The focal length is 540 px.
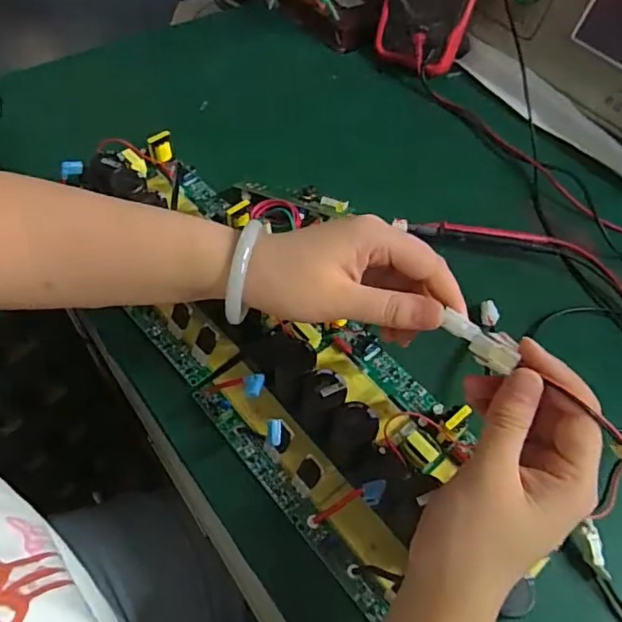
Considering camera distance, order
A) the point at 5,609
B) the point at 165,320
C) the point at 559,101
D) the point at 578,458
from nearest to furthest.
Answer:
the point at 5,609 < the point at 578,458 < the point at 165,320 < the point at 559,101

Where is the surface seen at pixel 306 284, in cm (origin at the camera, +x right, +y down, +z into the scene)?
(-0.2, -1.5, 29.4)

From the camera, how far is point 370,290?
0.296 m

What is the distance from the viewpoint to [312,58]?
66.9cm

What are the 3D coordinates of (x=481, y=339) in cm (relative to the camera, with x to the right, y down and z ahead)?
(8.8, 1.5, 27.8)

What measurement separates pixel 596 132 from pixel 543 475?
18.17 inches

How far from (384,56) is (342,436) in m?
0.498

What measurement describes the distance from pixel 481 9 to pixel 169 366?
560 millimetres

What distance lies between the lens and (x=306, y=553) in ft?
1.174

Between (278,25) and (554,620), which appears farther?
(278,25)

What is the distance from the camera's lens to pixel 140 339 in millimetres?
428

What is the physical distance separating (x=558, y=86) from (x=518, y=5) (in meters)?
0.102

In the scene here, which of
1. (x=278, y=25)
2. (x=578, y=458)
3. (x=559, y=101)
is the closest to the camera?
(x=578, y=458)

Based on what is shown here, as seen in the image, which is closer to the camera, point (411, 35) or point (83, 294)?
point (83, 294)

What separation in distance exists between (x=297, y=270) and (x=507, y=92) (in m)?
0.474

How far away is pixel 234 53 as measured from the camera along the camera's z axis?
2.155 ft

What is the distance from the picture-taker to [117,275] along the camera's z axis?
1.051ft

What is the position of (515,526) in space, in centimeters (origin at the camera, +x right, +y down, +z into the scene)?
(9.5, 10.0, 25.0)

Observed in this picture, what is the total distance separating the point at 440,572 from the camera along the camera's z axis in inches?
9.94

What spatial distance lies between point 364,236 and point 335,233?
0.053ft

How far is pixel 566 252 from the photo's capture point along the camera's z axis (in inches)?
18.82

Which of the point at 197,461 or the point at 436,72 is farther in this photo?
the point at 436,72

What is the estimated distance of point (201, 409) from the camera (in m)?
0.399
